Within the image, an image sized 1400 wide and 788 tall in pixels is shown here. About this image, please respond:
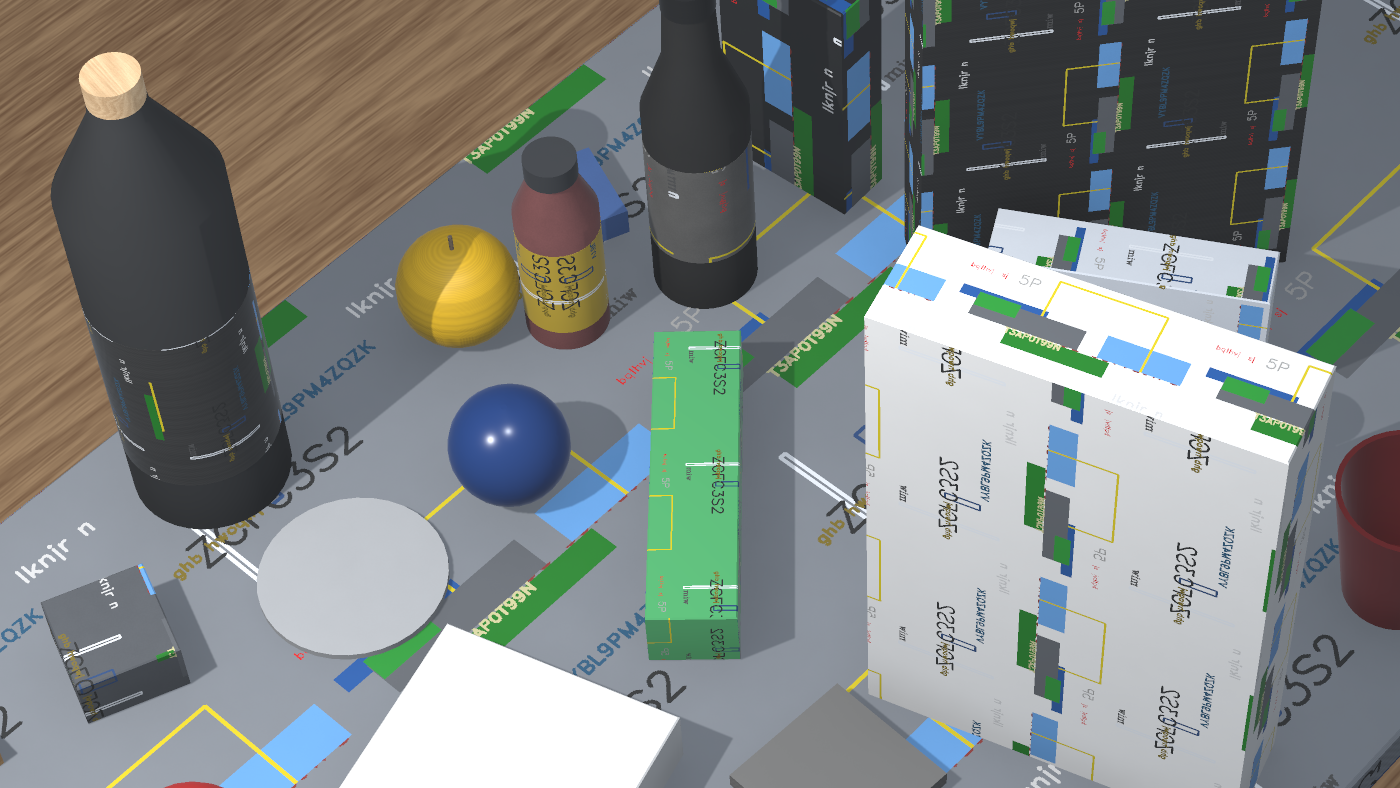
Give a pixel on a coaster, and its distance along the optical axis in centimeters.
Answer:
[353, 578], 180.2 centimeters

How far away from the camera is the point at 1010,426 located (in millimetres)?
1515

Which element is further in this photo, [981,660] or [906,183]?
[906,183]

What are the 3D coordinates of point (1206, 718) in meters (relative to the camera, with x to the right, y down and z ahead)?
(0.244, 0.156, 1.617)

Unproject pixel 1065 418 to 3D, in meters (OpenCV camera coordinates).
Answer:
(0.162, 0.011, 1.492)

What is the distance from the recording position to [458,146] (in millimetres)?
2871

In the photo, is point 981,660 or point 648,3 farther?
point 648,3

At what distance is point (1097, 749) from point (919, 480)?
196 millimetres

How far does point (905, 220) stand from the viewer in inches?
75.70

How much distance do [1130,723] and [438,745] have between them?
13.65 inches

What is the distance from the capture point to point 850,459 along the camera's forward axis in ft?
6.04

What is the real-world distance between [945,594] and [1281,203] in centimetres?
37.0

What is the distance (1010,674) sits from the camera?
1.67 metres

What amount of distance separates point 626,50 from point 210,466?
41.4cm

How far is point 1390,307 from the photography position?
189.1 cm

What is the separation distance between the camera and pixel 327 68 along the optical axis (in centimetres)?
293.6

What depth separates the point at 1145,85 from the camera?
1784 mm

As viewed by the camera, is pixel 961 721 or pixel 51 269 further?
pixel 51 269
